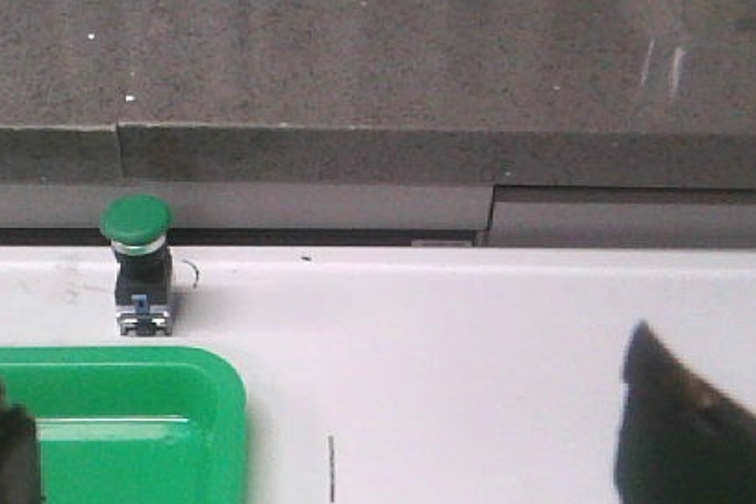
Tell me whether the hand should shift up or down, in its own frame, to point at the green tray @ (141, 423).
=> down
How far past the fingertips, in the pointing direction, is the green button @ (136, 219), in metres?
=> 0.353 m
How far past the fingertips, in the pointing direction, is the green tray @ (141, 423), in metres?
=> 0.298 m
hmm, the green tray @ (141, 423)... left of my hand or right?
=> left
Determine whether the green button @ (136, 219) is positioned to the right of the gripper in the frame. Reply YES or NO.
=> NO
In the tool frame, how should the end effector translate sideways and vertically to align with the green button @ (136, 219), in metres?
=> 0.095 m to the left, 0.118 m down
